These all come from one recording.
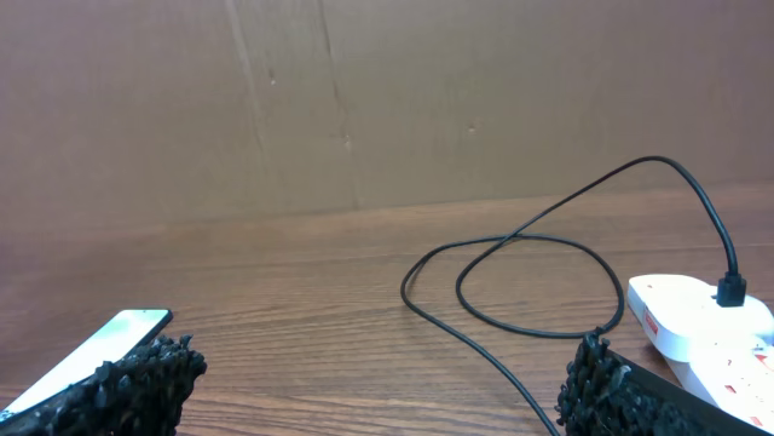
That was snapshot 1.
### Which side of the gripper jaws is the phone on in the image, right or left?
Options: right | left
left

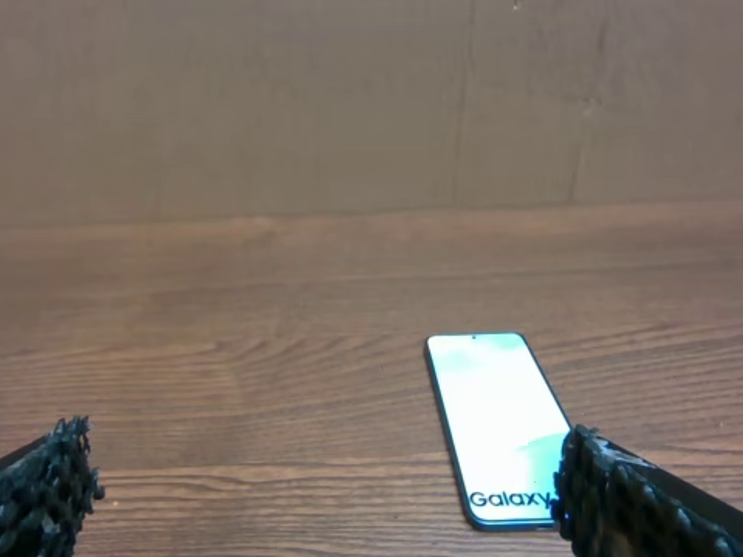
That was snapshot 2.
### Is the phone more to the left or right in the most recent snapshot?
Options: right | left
right

